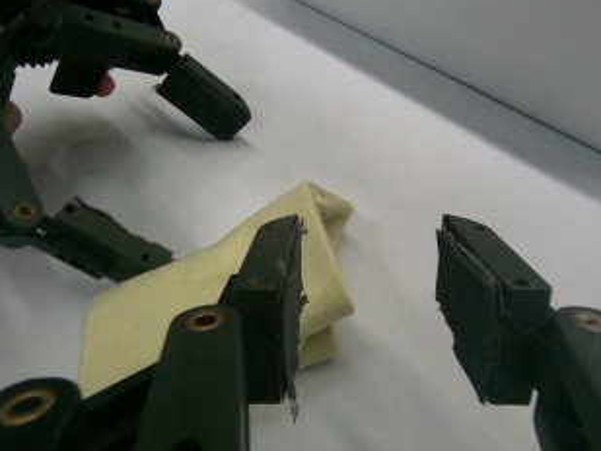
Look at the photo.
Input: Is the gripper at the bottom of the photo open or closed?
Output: The gripper is open.
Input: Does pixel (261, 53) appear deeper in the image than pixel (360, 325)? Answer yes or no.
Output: Yes
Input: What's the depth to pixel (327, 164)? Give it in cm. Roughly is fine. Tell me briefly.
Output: 20 cm or so.
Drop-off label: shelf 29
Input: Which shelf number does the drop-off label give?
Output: Shelf 29
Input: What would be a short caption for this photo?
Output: Black robot grippers around folded fabric
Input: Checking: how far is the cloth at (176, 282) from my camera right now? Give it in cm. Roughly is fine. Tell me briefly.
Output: Around 13 cm.
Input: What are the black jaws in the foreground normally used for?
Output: Gripping and picking up objects
